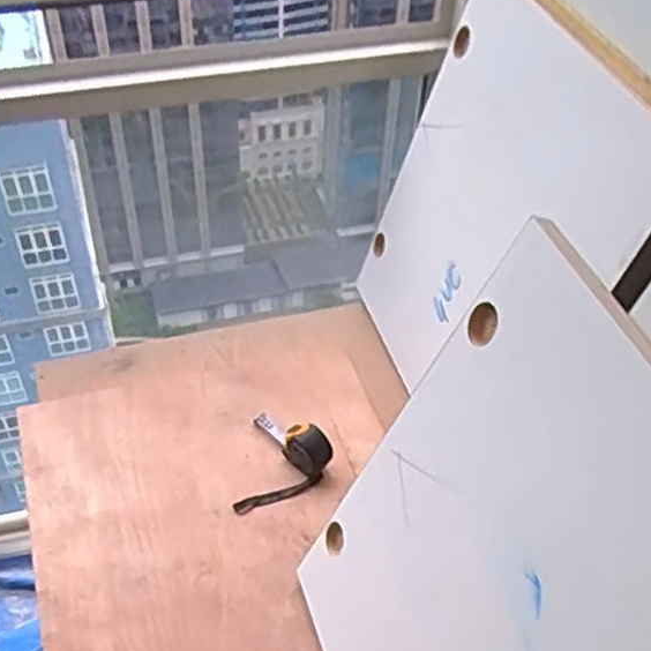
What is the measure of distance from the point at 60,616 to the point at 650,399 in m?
0.634

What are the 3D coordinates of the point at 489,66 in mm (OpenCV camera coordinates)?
(192, -295, 1045)

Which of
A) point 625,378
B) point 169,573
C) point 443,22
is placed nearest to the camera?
point 625,378

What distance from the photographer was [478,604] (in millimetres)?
721

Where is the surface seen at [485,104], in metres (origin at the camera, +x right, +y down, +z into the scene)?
(0.192, -0.258, 1.066)

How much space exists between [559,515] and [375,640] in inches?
8.88

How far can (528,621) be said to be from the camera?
2.307ft

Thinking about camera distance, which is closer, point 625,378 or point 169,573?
point 625,378

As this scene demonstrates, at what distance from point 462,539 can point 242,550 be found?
0.306 meters

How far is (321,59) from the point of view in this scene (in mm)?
1201

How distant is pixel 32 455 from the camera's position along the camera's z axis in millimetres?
1014

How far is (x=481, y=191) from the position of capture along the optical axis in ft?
3.707

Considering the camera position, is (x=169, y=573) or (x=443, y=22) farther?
(x=443, y=22)

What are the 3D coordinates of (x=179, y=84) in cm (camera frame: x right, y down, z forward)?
(-19.9, -31.2, 115.8)

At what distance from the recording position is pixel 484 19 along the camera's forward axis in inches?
40.65

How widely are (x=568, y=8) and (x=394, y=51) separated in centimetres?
34.0

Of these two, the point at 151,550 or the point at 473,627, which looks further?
the point at 151,550

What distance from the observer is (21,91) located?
110.9 centimetres

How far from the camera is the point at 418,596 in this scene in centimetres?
75.0

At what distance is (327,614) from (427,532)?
0.526 feet

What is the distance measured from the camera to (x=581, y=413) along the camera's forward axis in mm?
688

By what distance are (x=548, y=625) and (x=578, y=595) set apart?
1.54 inches

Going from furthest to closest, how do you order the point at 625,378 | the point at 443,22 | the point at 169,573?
the point at 443,22, the point at 169,573, the point at 625,378
